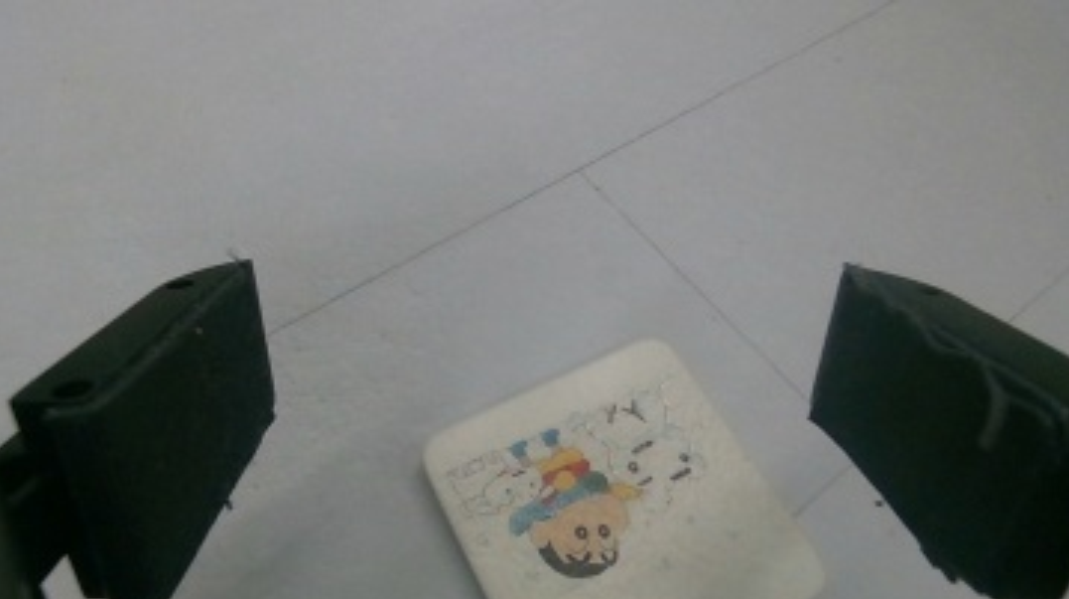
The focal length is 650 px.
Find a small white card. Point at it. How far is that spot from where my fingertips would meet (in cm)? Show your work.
Where the fingertips would meet: at (529, 329), depth ≈ 10.8 cm
Small white card: at (623, 537), depth ≈ 11.9 cm
Forward = object depth - fingertip depth = 11.9 - 10.8 = 1.1 cm
Right of the fingertips ≈ 1.8 cm
Down from the fingertips ≈ 3.8 cm
Straight-line distance = √(forward² + right² + down²) = √(1.1² + 1.8² + 3.8²) = 4.3 cm
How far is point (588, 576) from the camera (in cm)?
11.6
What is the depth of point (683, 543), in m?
0.120
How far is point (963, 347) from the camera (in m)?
0.067
